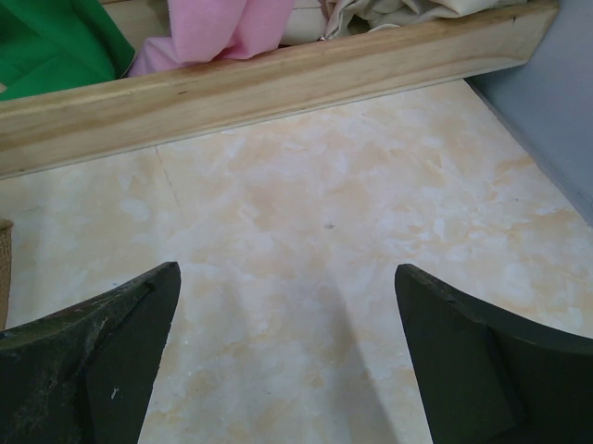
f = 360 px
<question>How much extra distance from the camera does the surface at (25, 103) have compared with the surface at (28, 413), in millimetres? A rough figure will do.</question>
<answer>162 mm</answer>
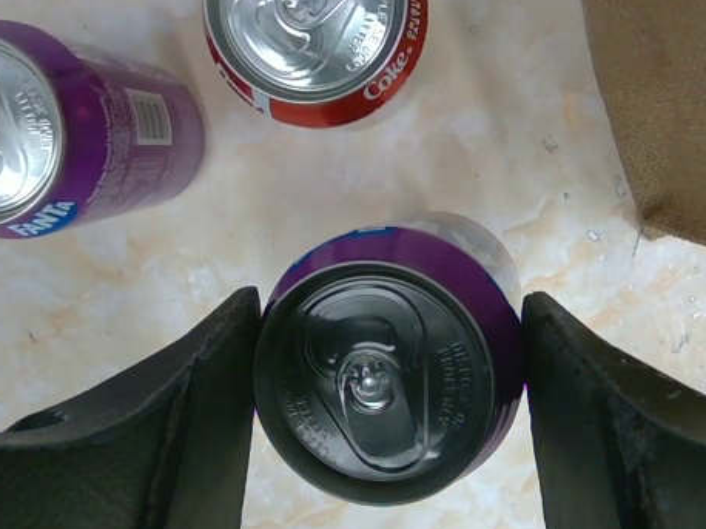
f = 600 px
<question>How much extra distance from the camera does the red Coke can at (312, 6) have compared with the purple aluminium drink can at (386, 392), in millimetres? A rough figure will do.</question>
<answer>28 mm</answer>
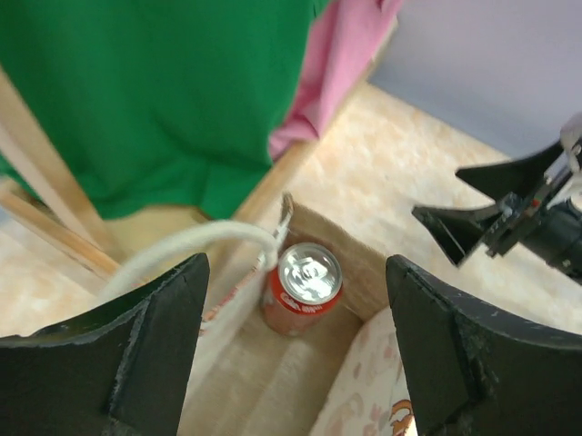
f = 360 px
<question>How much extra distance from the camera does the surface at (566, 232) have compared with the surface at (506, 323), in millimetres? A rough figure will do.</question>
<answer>235 mm</answer>
